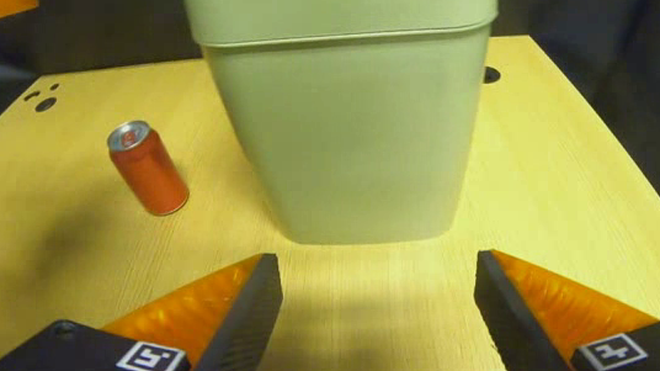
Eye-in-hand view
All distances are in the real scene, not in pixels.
Question: Estimate the distance that separates the spot at pixel [154, 170] and the spot at pixel [239, 64]. Answer in a sentence.
Answer: The Euclidean distance from the spot at pixel [154, 170] to the spot at pixel [239, 64] measures 227 millimeters.

Question: How much distance lies between the spot at pixel [489, 205] and the spot at pixel [317, 109], point to point? Answer in a sentence.
Answer: Taking depth into account, the spot at pixel [489, 205] and the spot at pixel [317, 109] are 236 millimeters apart.

Question: The spot at pixel [154, 170] or the spot at pixel [383, 181]: which one is nearer the camera? Answer in a sentence.
Answer: Between the spot at pixel [154, 170] and the spot at pixel [383, 181], the one that comes first in depth is the spot at pixel [383, 181].

Question: In the actual world, the spot at pixel [488, 93] is how far from the spot at pixel [383, 181]? Answer in a sentence.
Answer: The spot at pixel [488, 93] and the spot at pixel [383, 181] are 312 millimeters apart.

